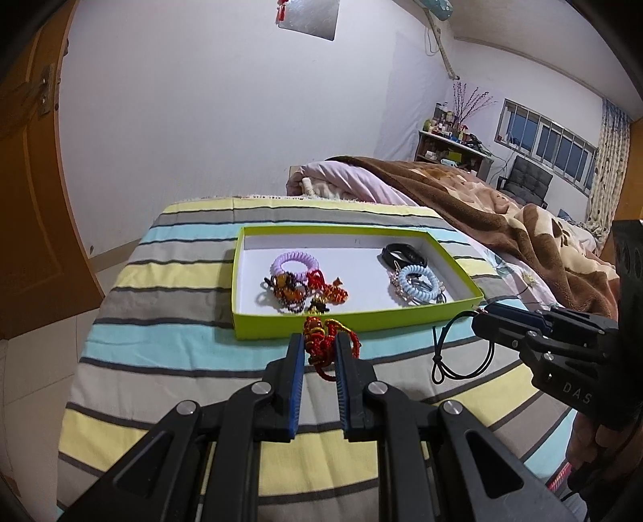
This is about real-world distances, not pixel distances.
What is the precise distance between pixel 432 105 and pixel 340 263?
260.4cm

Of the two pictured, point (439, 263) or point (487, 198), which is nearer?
point (439, 263)

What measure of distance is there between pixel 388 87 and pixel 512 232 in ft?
5.085

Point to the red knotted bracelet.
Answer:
(328, 341)

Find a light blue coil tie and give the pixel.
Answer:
[418,284]

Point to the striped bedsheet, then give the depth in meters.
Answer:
(168,353), 0.179 meters

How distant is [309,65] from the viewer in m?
1.022

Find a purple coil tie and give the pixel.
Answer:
(294,263)

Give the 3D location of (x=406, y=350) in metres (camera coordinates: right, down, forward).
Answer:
(0.086, 0.072, 0.220)

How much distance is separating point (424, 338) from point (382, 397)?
18.8 centimetres

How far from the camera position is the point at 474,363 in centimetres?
21.1

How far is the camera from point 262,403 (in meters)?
0.072

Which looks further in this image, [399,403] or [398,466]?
[399,403]

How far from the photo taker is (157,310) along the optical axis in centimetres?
21.0

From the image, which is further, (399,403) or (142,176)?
(142,176)

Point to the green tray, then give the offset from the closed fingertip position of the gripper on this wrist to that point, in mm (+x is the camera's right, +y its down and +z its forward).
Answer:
(273, 327), offset (-36, 8, 71)

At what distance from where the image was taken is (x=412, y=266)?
0.946 ft

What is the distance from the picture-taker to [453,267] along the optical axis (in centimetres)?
30.5

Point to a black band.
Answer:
(403, 256)

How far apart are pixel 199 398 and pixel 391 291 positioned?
0.231m

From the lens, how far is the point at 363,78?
4.171 feet

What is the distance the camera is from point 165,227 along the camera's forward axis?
334mm

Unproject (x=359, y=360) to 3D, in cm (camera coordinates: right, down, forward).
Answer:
(1.7, 3.4, 9.6)
